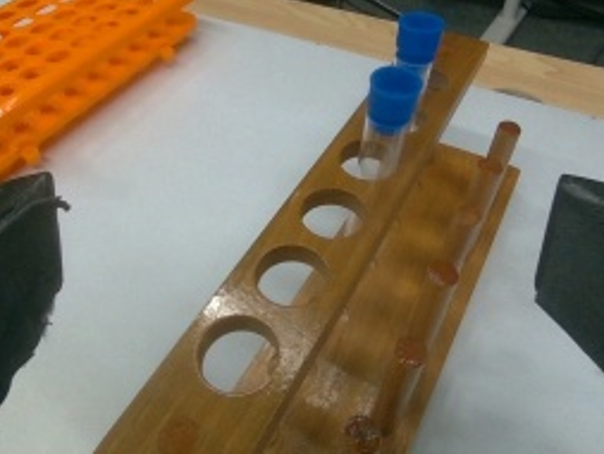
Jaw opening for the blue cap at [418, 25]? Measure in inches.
approximately 0.6 inches

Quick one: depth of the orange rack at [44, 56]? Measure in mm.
approximately 349 millimetres

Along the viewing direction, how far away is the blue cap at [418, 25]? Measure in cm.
approximately 18.8 centimetres

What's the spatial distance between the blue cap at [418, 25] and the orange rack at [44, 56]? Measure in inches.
approximately 10.1 inches

